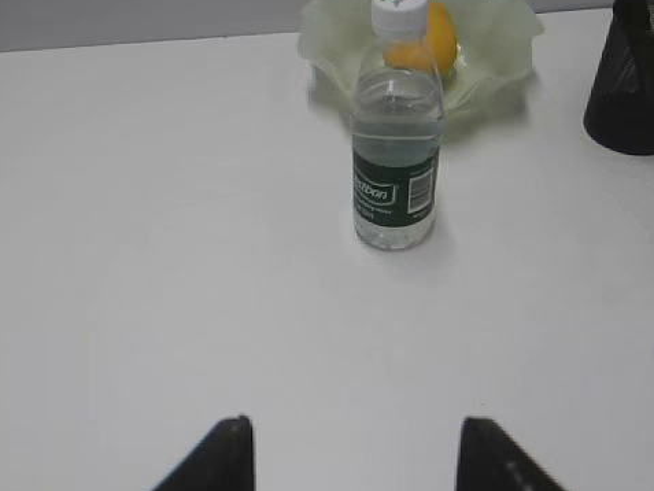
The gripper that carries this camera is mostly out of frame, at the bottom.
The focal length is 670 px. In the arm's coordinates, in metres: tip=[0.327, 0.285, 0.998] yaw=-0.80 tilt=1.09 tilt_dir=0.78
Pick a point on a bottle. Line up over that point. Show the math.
Bottle: pixel (398, 96)
Spot straight below the gripper: below the picture
Gap right in the picture ≈ 0.029 m
Gap up in the picture ≈ 0.297 m
Picture right, in the arm's axes = (cos(yaw), sin(yaw)) = (cos(-0.80), sin(-0.80)) = (0.697, -0.717)
Picture up, in the arm's axes = (-sin(yaw), cos(yaw)) = (0.717, 0.697)
Move = gap right * picture right + gap up * picture up = 0.029 * (0.697, -0.717) + 0.297 * (0.717, 0.697) = (0.233, 0.186) m
Target = tip + move = (0.327, 0.285) + (0.233, 0.186) = (0.560, 0.471) m
Distance to move = sqrt(0.233^2 + 0.186^2) = 0.298 m
Lined up to begin with (within 0.02 m)? 0.298 >= 0.02, so no
